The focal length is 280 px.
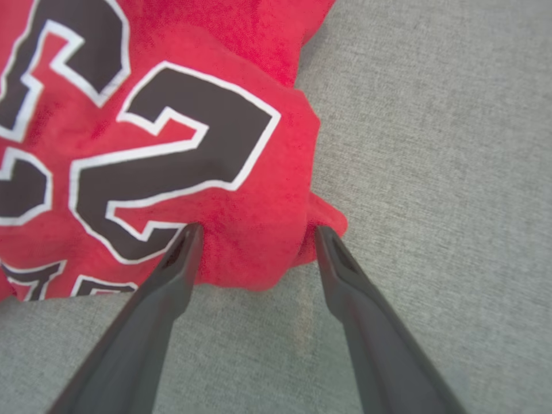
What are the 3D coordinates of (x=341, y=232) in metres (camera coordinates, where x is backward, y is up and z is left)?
(-0.129, -0.011, -0.029)

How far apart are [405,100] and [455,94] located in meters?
0.03

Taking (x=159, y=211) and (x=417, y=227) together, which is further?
(x=417, y=227)

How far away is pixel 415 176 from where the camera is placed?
13.9 cm

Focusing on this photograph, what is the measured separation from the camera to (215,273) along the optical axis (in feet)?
0.36

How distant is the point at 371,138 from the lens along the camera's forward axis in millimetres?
142

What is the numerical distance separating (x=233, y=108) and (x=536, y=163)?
148 mm

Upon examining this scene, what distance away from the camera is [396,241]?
0.436 feet

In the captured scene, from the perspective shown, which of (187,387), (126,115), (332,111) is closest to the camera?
(126,115)

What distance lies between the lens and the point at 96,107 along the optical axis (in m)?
0.08

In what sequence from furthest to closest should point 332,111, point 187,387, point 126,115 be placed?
point 332,111 → point 187,387 → point 126,115

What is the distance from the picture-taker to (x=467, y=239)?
0.439 ft

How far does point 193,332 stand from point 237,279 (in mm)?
39

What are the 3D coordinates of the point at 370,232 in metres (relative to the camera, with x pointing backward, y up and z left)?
(-0.133, -0.012, -0.042)

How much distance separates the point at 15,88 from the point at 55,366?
126mm

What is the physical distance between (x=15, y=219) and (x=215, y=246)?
2.62 inches

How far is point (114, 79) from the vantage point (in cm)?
8.1

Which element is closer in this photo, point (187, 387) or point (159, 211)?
point (159, 211)

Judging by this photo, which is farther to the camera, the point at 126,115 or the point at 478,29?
the point at 478,29

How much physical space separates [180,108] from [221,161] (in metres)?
0.02

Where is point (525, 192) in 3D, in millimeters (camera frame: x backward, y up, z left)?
(-139, 7, -115)

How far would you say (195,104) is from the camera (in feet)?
0.28

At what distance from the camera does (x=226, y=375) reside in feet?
0.40
